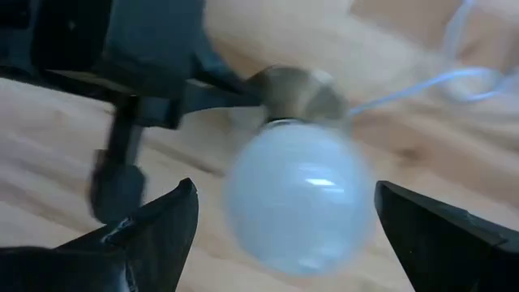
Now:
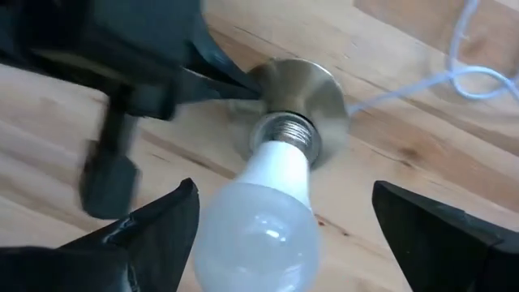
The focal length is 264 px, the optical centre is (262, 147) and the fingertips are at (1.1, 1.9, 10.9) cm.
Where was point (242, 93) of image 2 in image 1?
[243, 100]
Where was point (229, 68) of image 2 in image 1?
[230, 77]
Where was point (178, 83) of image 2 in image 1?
[184, 94]
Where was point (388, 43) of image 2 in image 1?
[384, 49]
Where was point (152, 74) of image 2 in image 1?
[159, 86]
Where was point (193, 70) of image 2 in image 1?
[197, 81]
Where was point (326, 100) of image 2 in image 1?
[325, 105]
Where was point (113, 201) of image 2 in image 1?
[122, 207]
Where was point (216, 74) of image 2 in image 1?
[218, 83]
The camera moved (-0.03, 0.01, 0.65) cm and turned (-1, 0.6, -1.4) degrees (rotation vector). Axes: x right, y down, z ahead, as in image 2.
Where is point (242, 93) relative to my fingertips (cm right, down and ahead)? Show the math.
Same point in image 1: (243, 100)
Lens distortion: small
Without the rotation = (243, 100) rotated by (1, -0.6, 1.4) degrees = (241, 95)
Disparity in y = 95 - 93 = 2 px, too small to triangulate
Depth by eye ≈ 18.7 cm
Right of the camera = (x - centre x) * depth / focal length = (242 - 262) * 18.7 / 264 = -1.4 cm
Down from the camera = (y - centre y) * depth / focal length = (93 - 147) * 18.7 / 264 = -3.8 cm
From the fingertips = (right, down, depth) - fingertips = (-1.4, -3.8, 18.7) - (1.1, 1.9, 10.9) = (-2.5, -5.7, 7.8) cm
Would the fingertips close on that exact spot? no
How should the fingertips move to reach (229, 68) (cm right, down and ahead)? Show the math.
Same point in image 1: (230, 77)
Lens distortion: small
Without the rotation = (230, 77) rotated by (1, -0.6, 1.4) degrees = (229, 71)
Disparity in y = 71 - 68 = 3 px, too small to triangulate
Depth by eye ≈ 17.2 cm
Right of the camera = (x - centre x) * depth / focal length = (229 - 262) * 17.2 / 264 = -2.1 cm
Down from the camera = (y - centre y) * depth / focal length = (68 - 147) * 17.2 / 264 = -5.1 cm
From the fingertips = (right, down, depth) - fingertips = (-2.1, -5.1, 17.2) - (1.1, 1.9, 10.9) = (-3.2, -7.0, 6.3) cm
Would the fingertips close on that exact spot? no
